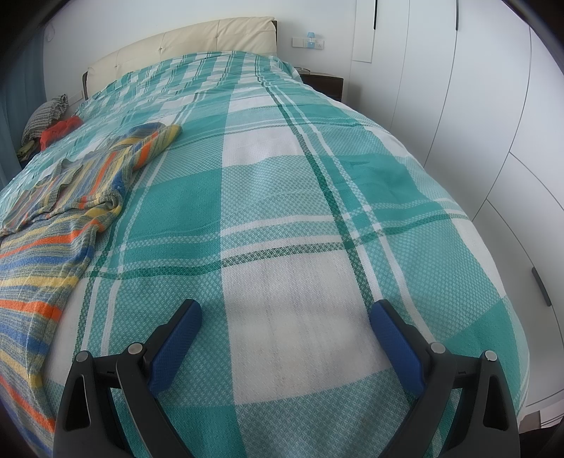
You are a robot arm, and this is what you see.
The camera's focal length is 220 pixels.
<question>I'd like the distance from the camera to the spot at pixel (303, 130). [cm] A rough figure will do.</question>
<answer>23</answer>
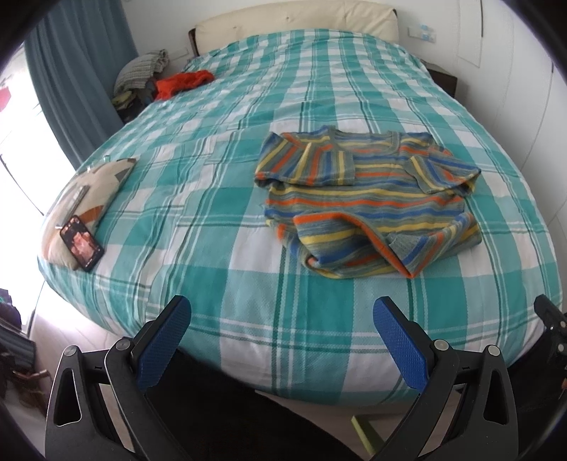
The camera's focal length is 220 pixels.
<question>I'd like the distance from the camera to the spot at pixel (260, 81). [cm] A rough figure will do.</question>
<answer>86</answer>
